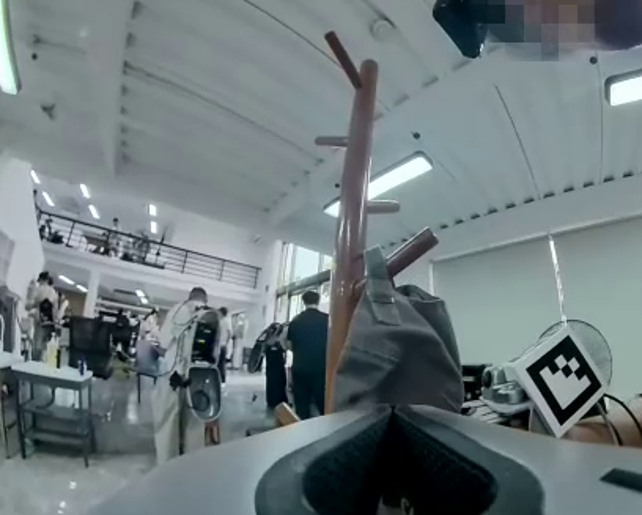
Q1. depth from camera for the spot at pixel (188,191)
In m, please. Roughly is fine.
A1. 2.78 m

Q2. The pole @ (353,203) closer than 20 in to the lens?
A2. yes

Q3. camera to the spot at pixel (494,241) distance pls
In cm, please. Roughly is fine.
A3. 241 cm

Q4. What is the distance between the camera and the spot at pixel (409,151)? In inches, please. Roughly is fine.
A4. 76 in

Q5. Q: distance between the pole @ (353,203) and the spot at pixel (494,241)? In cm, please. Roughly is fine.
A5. 298 cm

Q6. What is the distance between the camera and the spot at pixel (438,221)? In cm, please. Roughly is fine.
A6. 287 cm

